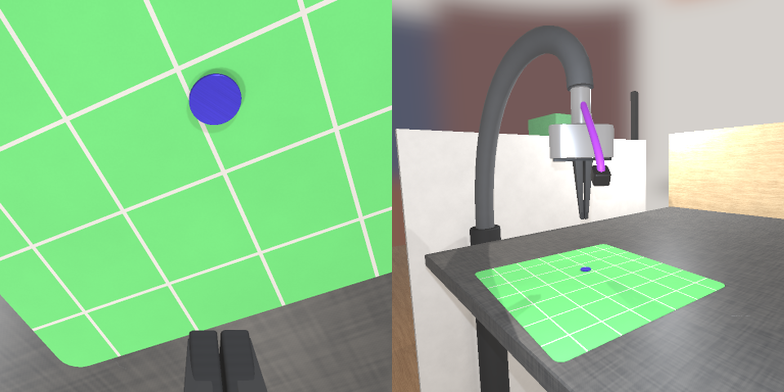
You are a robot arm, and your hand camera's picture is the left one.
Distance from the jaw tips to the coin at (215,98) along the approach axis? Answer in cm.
9.4 cm.
